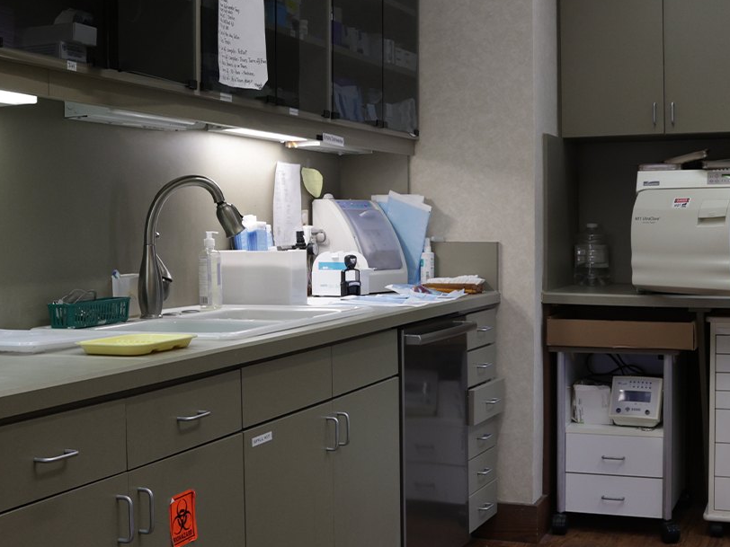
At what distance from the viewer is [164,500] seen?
1.81 m

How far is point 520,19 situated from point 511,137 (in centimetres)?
44

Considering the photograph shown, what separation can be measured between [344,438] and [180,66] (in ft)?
3.37

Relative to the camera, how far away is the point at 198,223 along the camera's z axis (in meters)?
2.99

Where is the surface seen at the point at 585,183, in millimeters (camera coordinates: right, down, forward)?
(1002, -408, 4325)

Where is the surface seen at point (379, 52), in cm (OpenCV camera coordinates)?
(5, -79, 344)

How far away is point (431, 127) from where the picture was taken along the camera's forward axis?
12.4 ft

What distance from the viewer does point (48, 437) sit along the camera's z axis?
5.01 ft

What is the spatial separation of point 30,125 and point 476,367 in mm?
1733

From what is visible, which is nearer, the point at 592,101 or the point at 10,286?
the point at 10,286

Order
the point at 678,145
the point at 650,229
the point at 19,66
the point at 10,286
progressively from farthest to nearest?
the point at 678,145 → the point at 650,229 → the point at 10,286 → the point at 19,66

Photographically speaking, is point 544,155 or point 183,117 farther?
point 544,155

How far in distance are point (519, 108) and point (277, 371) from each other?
5.99 ft

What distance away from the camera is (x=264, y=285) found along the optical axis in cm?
293

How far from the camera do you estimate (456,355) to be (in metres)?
3.18

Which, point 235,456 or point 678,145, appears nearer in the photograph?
point 235,456

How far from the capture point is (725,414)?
3.52 m

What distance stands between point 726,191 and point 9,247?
7.71 ft

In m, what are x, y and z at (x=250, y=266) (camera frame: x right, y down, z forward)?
(-0.35, -0.02, 2.93)

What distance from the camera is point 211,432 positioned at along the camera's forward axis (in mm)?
1956

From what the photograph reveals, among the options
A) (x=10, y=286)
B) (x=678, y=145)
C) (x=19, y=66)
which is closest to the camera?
(x=19, y=66)

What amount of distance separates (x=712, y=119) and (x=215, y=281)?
2.13 meters

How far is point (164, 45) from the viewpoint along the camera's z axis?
7.56 feet
